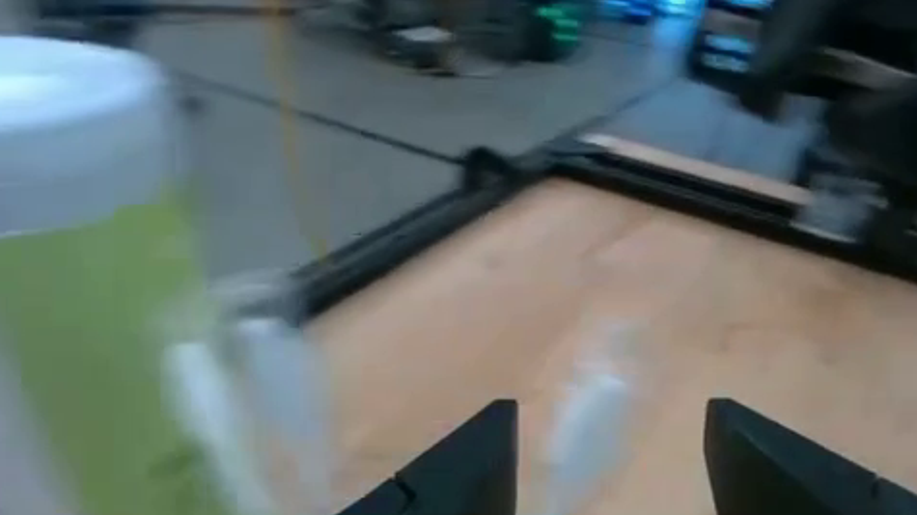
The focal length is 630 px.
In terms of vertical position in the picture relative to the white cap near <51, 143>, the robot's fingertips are further down.
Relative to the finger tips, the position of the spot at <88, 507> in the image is lower.
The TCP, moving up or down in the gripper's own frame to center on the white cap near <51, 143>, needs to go 4.0 centimeters up.
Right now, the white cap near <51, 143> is 17.7 centimeters from the gripper tips.
